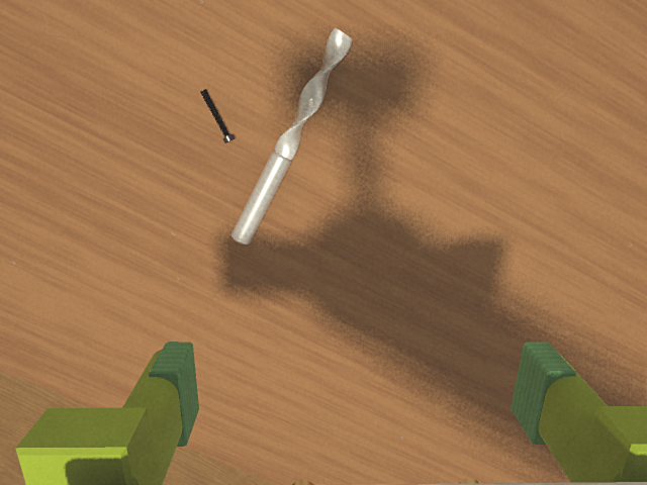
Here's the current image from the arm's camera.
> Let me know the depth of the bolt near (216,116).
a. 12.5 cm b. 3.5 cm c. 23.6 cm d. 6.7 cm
c. 23.6 cm
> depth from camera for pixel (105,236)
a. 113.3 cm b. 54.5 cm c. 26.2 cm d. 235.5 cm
c. 26.2 cm
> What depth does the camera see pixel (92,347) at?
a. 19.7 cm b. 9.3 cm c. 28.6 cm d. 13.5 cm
c. 28.6 cm
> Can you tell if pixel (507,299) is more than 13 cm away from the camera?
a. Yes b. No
a. Yes
